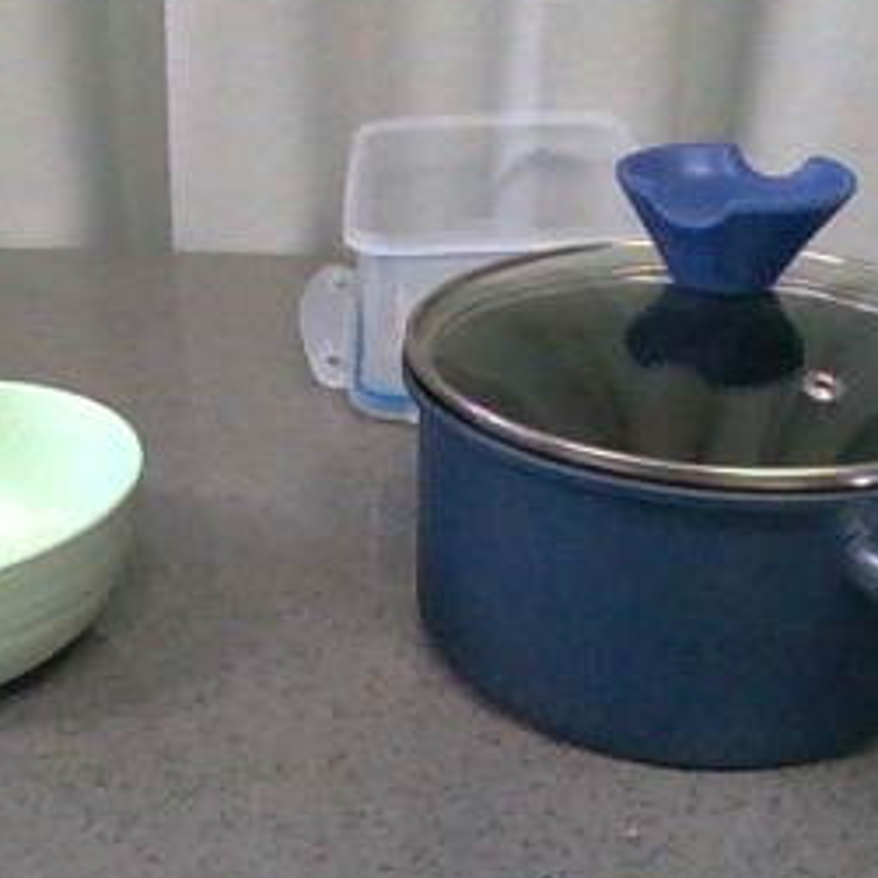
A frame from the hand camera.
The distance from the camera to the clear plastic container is 71.5 centimetres.
